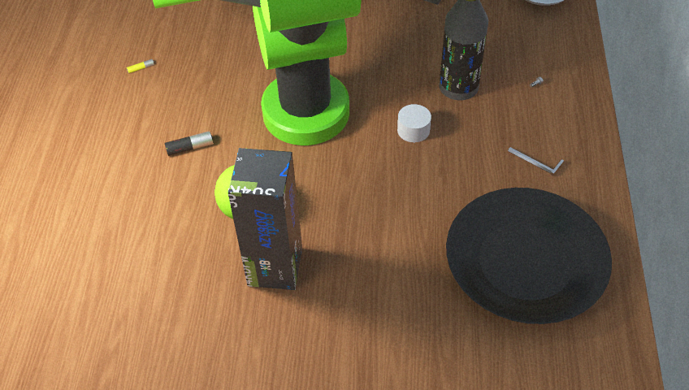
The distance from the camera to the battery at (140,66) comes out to 54.7 in.
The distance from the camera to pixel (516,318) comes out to 42.2 in.
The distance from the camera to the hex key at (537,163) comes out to 49.1 in.
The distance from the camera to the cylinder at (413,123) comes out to 50.0 in.
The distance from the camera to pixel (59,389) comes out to 41.4 in.
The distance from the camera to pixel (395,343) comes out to 42.5 in.
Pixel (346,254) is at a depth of 45.9 in.
